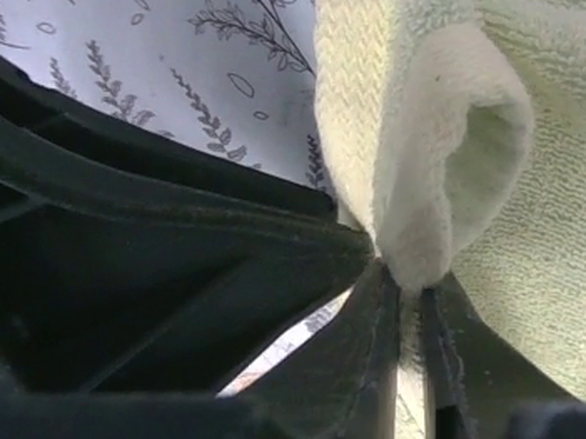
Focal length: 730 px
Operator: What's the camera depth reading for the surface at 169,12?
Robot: About 19.1 centimetres from the camera.
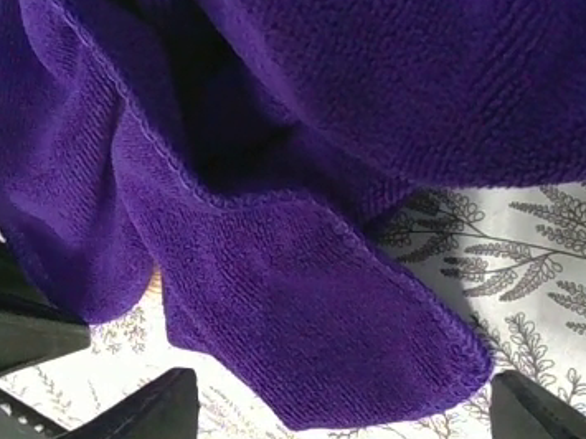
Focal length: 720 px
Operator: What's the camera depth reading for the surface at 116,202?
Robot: About 20.3 centimetres from the camera.
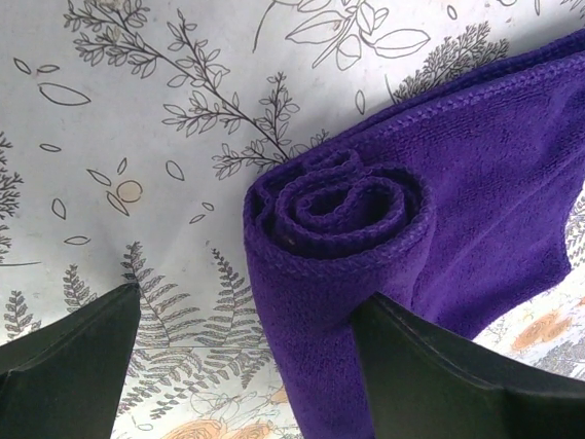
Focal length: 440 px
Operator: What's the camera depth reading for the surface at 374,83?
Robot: About 14.2 centimetres from the camera.
